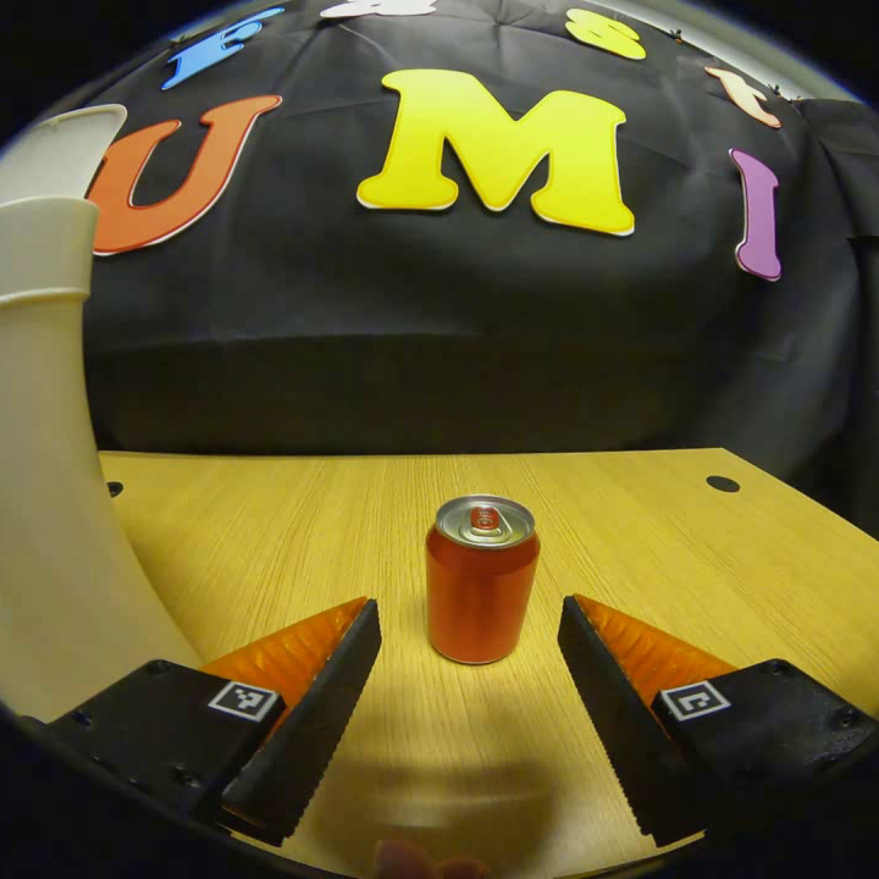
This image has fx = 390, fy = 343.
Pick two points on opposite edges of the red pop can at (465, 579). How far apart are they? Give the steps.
Actual span ≈ 5.4 cm
Edge pixels: (427, 579), (531, 579)
Apparent span = 531 - 427 = 104 px
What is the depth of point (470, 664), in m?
0.21
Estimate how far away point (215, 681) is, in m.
0.06
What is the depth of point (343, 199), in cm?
32.8
